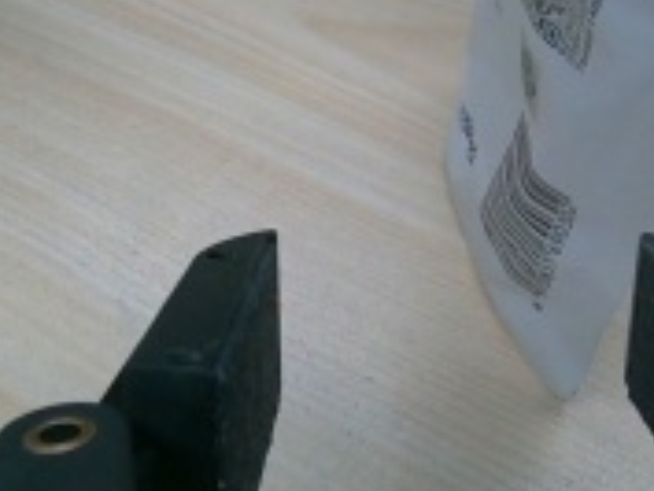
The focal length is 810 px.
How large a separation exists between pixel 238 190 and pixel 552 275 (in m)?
0.083

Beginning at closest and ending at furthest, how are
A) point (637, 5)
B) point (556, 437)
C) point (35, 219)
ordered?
point (637, 5) → point (556, 437) → point (35, 219)

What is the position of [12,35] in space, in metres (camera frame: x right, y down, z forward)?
(-0.089, -0.060, 0.235)

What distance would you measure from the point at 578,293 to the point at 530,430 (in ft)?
0.107

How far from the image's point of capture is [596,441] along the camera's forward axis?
6.19 inches

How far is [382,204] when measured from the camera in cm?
19.5

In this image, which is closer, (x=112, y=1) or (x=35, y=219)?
(x=35, y=219)

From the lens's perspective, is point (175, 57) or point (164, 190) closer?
point (164, 190)

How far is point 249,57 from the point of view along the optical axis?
9.02 inches

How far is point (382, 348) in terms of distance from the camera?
17.1 cm

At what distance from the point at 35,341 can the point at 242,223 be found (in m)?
0.052

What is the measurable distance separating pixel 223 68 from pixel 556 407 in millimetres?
129

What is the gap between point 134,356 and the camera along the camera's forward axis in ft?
0.245

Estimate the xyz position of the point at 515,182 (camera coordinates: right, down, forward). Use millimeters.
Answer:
(36, -12, 150)

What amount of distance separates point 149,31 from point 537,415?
154 mm

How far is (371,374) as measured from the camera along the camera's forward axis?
0.167 meters

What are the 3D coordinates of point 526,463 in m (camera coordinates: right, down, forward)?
(0.039, 0.043, 0.155)

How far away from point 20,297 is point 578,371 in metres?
0.119

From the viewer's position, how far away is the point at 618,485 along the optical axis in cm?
15.2

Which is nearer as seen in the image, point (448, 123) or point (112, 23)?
point (448, 123)

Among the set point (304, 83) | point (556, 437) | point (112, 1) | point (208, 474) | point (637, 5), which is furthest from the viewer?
point (112, 1)

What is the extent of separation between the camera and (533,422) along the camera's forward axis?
160mm

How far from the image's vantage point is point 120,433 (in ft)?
0.223
